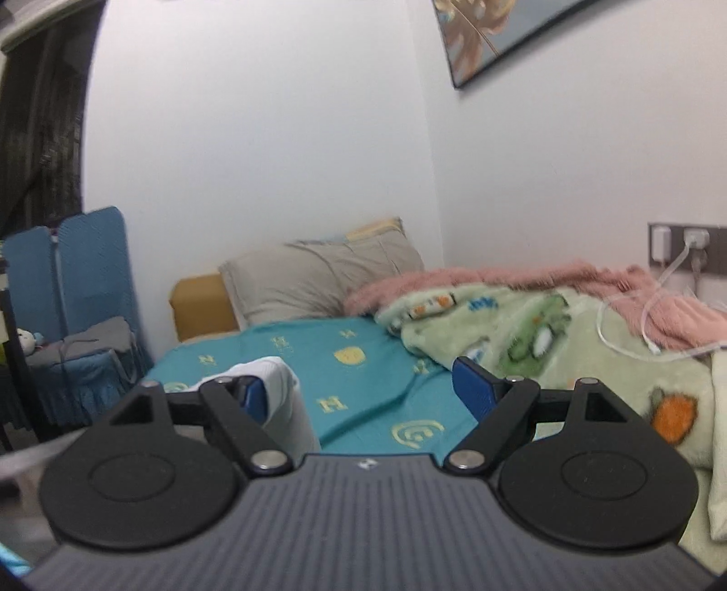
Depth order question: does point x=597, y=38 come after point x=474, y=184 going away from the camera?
nope
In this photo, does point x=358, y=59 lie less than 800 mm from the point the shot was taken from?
nope
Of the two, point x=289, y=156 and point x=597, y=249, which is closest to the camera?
point x=597, y=249
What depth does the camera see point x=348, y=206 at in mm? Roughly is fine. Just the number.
1313
